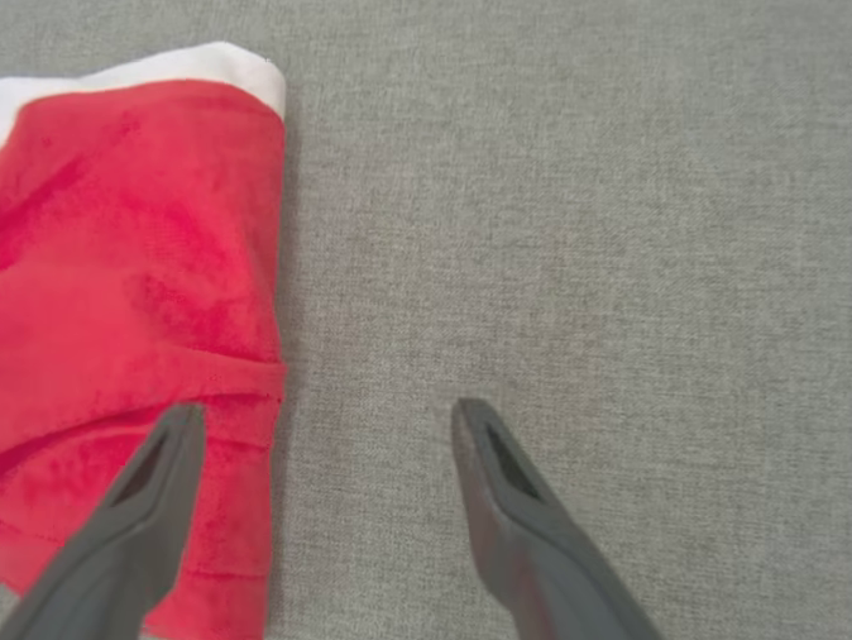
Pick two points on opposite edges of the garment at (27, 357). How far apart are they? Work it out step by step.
Actual size ≈ 14.6 cm
Edge pixels: (9, 586), (49, 79)
Size in the image = √((49 − 9)² + (586 − 79)²) = 509 px
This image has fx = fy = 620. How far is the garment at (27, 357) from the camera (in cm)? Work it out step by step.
Distance = focal length × actual size ÷ size in the image = 620 × 14.6 ÷ 509 = 17.8 cm
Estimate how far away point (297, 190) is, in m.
0.201
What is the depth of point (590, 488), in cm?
16.7
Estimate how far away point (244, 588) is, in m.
0.168
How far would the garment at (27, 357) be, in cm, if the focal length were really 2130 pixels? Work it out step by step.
Distance = focal length × actual size ÷ size in the image = 2130 × 14.6 ÷ 509 = 61.1 cm
